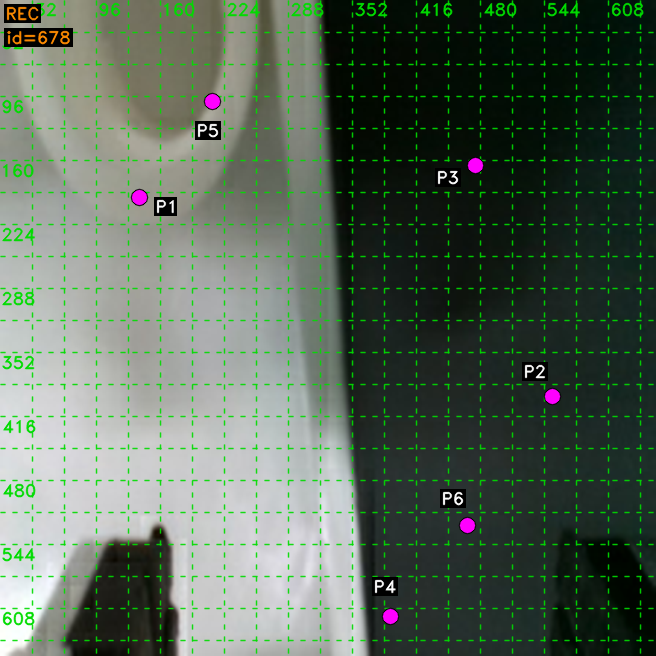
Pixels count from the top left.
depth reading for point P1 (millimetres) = 91
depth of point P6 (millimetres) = 121
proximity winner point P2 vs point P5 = point P5
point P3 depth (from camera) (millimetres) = 104
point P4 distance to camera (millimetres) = 124
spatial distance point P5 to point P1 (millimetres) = 18
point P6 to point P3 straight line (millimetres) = 53
